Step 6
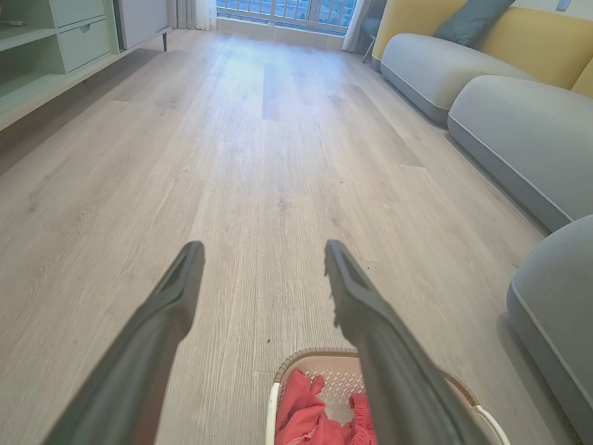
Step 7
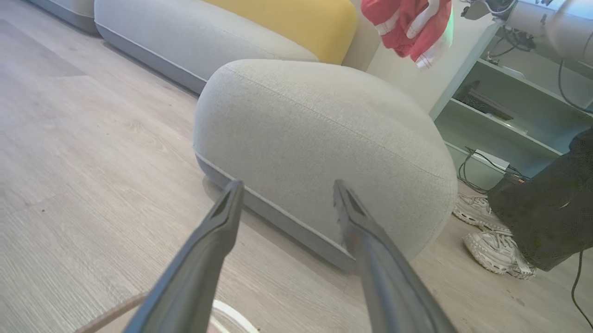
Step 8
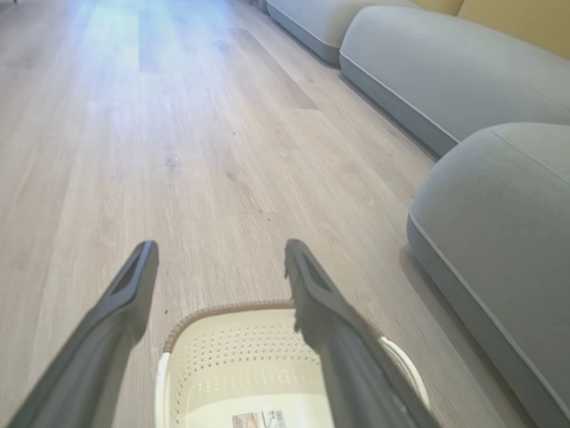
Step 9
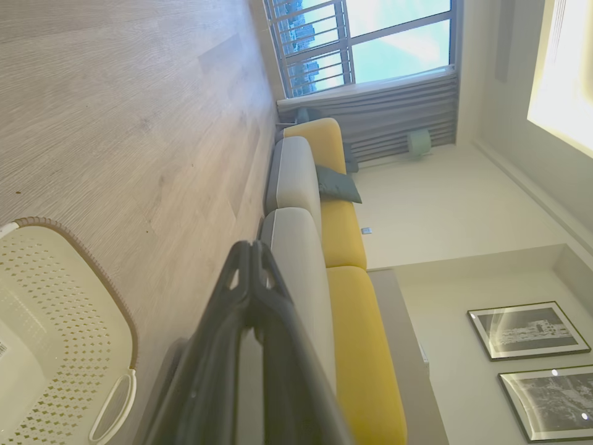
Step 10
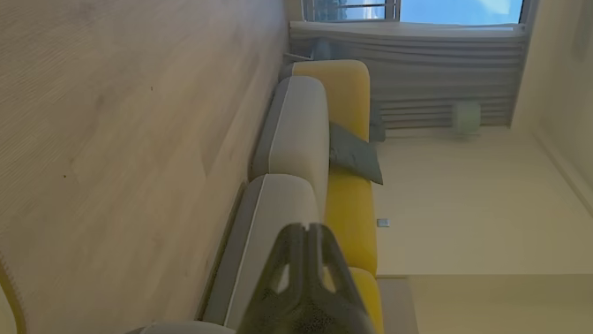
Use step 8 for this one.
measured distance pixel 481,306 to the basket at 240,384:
17.3 inches
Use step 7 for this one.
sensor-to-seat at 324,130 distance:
17.0 inches
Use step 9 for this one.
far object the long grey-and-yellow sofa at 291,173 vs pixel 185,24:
the long grey-and-yellow sofa at 291,173
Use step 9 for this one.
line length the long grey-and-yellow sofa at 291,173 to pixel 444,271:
63.6 inches
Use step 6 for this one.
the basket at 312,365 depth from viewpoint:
18.7 inches
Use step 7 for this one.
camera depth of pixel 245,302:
17.3 inches
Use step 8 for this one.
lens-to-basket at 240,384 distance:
19.7 inches
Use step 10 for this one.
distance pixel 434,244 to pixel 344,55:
78.6 inches
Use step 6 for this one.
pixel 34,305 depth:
22.8 inches
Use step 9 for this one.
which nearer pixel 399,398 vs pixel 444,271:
pixel 399,398
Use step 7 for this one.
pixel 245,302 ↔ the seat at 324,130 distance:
14.7 inches
